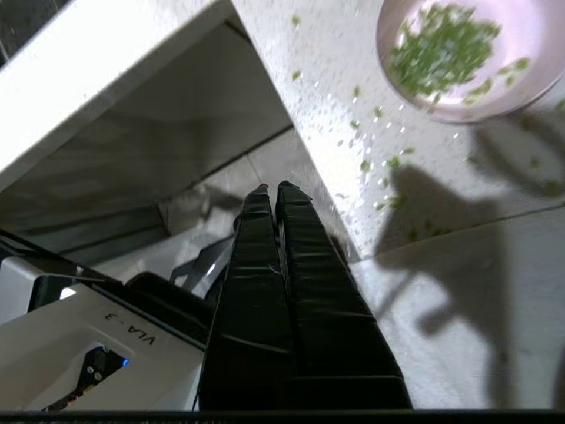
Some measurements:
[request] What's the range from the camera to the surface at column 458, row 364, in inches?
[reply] 12.3
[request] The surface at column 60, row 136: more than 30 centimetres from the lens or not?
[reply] yep
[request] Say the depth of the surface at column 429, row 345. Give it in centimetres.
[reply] 31.7
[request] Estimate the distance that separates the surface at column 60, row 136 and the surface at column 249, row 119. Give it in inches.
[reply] 15.7
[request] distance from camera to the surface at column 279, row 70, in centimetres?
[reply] 33.7
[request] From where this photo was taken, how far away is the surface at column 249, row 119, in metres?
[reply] 0.760
